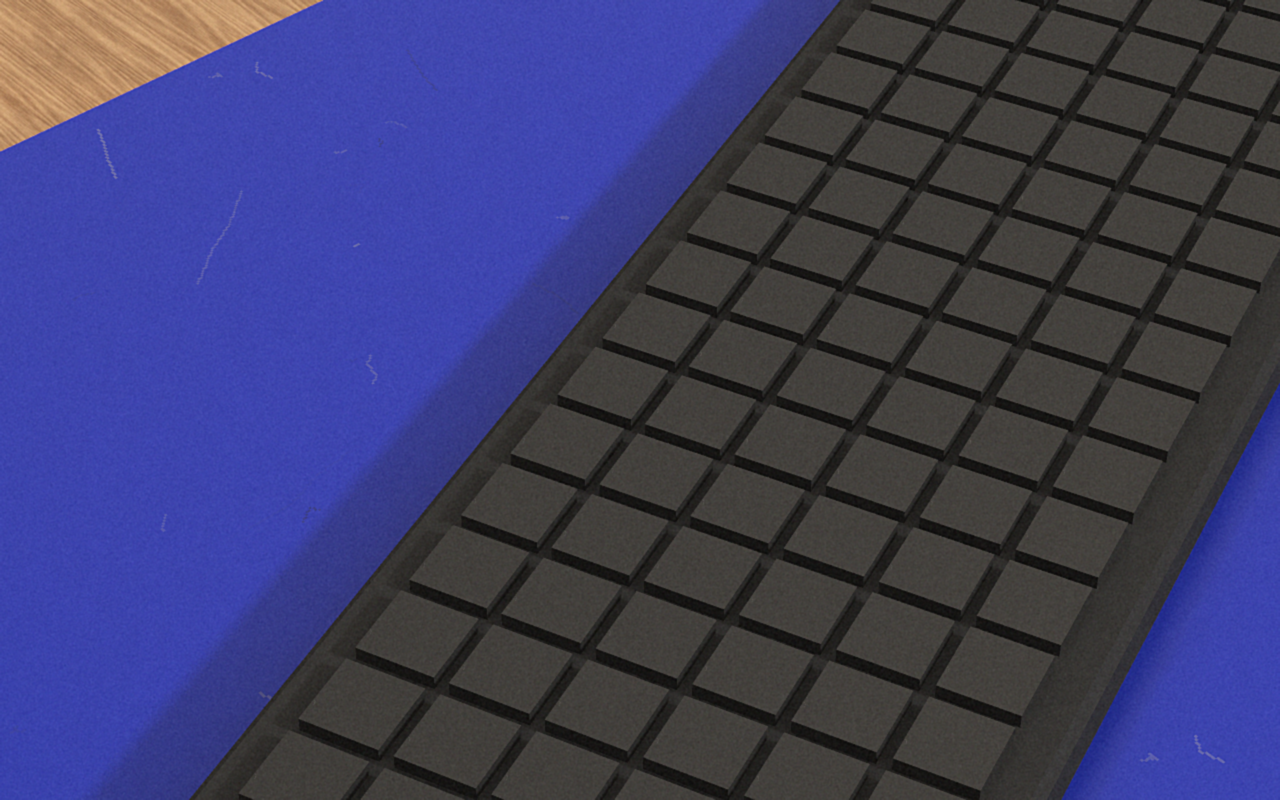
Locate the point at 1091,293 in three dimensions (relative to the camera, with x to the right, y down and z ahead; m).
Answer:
(0.091, -0.021, 0.597)

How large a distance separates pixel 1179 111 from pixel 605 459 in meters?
0.166

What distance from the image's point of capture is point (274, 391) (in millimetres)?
600

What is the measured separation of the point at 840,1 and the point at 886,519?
0.178 meters

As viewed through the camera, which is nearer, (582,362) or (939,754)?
(939,754)

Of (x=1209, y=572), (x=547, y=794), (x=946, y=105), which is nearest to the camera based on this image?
(x=547, y=794)

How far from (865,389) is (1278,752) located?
107 mm

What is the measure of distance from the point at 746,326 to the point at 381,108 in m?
0.125

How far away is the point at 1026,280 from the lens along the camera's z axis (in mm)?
603

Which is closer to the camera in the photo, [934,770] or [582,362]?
[934,770]

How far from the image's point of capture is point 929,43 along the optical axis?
2.193 feet

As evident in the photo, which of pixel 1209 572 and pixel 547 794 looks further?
pixel 1209 572

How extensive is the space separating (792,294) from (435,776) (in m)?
0.143

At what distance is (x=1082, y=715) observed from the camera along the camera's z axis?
51.6 centimetres

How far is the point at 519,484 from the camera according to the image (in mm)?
554

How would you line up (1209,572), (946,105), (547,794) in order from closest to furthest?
(547,794) < (1209,572) < (946,105)

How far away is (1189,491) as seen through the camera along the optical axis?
557mm

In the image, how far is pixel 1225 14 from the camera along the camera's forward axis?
0.677 m

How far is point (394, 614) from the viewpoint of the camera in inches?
20.81

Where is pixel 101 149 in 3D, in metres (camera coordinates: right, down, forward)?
(-0.120, -0.056, 0.661)

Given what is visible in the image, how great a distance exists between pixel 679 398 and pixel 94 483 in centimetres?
11.6

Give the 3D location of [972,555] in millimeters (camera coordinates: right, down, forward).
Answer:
(61, 28, 540)

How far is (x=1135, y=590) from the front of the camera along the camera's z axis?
53.8cm
